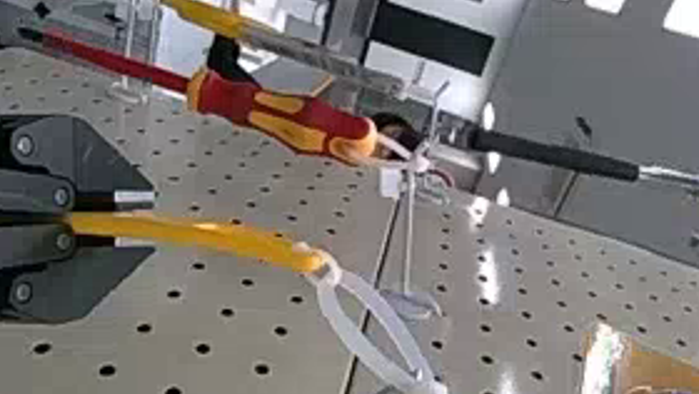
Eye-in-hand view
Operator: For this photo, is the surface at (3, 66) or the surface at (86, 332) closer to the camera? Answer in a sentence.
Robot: In this photo, of the surface at (3, 66) and the surface at (86, 332), the one closer to the camera is the surface at (86, 332).
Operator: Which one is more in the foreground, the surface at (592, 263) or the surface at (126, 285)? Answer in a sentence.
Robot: Of the surface at (592, 263) and the surface at (126, 285), nearest the camera position is the surface at (126, 285).
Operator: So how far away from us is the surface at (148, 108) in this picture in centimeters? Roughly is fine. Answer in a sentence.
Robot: Along the camera's viewing axis, the surface at (148, 108) is 50 cm out.
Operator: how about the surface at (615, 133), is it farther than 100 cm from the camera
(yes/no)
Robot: Yes
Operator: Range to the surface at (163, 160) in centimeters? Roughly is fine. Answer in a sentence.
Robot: The surface at (163, 160) has a depth from the camera of 42 cm.
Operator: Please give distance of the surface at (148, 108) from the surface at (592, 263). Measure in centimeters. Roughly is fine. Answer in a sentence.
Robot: From the surface at (148, 108) to the surface at (592, 263) it is 41 cm.
